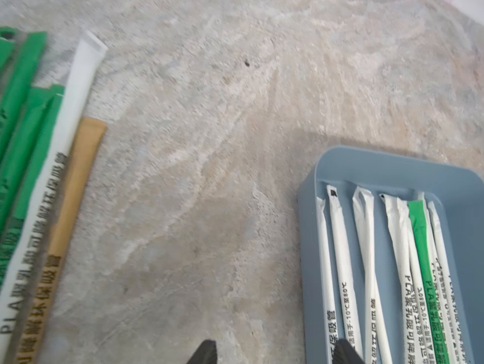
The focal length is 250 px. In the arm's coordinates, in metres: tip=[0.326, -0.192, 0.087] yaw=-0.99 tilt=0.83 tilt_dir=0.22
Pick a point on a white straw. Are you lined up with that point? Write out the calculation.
White straw: pixel (348, 298)
Spot straight below the gripper: (235, 323)
Gap right in the picture ~ 0.080 m
Gap up in the picture ~ 0.014 m
Picture right, in the arm's axes = (cos(yaw), sin(yaw)) = (cos(-0.99), sin(-0.99)) = (0.549, -0.836)
Picture up, in the arm's axes = (-sin(yaw), cos(yaw)) = (0.836, 0.549)
Move = gap right * picture right + gap up * picture up = 0.080 * (0.549, -0.836) + 0.014 * (0.836, 0.549) = (0.056, -0.059) m
New position = tip + move = (0.326, -0.192) + (0.056, -0.059) = (0.382, -0.251) m
Distance to move = sqrt(0.056**2 + (-0.059)**2) = 0.081 m
Lined up (within 0.02 m)? 0.081 >= 0.02, so no
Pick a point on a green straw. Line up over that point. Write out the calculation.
Green straw: pixel (1, 46)
Spot straight below the gripper: (235, 323)
Gap right in the picture ~ -0.147 m
Gap up in the picture ~ 0.149 m
Picture right, in the arm's axes = (cos(yaw), sin(yaw)) = (cos(-0.99), sin(-0.99)) = (0.549, -0.836)
Picture up, in the arm's axes = (-sin(yaw), cos(yaw)) = (0.836, 0.549)
Move = gap right * picture right + gap up * picture up = -0.147 * (0.549, -0.836) + 0.149 * (0.836, 0.549) = (0.044, 0.205) m
New position = tip + move = (0.326, -0.192) + (0.044, 0.205) = (0.370, 0.013) m
Distance to move = sqrt(0.044**2 + 0.205**2) = 0.210 m
Lined up before the move (within 0.02 m)? 0.210 >= 0.02, so no
